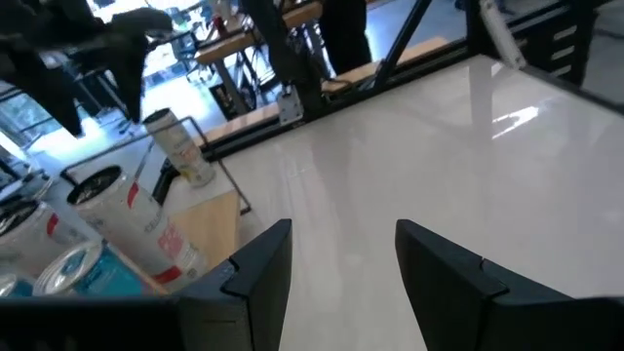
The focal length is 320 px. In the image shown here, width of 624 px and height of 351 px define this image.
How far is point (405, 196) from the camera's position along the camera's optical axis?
437 millimetres

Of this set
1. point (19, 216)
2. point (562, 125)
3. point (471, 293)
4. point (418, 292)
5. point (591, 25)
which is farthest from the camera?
point (591, 25)

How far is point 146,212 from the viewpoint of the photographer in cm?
30.3

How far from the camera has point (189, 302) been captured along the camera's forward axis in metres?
0.04

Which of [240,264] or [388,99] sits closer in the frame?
[240,264]

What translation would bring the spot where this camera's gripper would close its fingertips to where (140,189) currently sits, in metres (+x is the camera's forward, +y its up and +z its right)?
(0.195, 0.009, -0.179)

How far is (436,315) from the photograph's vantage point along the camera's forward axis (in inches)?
3.09

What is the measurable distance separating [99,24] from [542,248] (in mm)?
476

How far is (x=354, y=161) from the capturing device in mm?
542

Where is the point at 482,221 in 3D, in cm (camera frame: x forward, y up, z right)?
(36.3, -4.9, 19.3)

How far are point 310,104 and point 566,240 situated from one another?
50.4 cm

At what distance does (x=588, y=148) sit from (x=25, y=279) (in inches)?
23.87

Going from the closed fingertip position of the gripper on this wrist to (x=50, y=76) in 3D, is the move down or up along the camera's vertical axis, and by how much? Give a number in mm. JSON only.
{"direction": "up", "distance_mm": 112}

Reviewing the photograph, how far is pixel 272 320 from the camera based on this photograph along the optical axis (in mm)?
78

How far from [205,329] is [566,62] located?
34.43 inches

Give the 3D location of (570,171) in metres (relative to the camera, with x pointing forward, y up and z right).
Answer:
(0.369, 0.010, 0.303)

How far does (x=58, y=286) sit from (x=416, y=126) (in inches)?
20.50

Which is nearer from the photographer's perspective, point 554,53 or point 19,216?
point 19,216

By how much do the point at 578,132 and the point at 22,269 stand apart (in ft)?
2.10

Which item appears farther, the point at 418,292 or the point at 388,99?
the point at 388,99

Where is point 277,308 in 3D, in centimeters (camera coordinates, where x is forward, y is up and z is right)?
(8.2, -3.4, -1.0)

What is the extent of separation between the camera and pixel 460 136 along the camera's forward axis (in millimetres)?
487

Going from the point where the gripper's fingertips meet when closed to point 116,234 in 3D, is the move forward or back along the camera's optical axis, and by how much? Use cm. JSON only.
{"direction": "forward", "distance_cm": 17.5}

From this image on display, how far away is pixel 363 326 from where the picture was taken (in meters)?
0.32

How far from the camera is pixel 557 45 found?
2.096 feet

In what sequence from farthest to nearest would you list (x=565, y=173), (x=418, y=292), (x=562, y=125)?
(x=562, y=125) → (x=565, y=173) → (x=418, y=292)

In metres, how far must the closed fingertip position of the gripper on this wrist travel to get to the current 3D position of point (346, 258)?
0.29
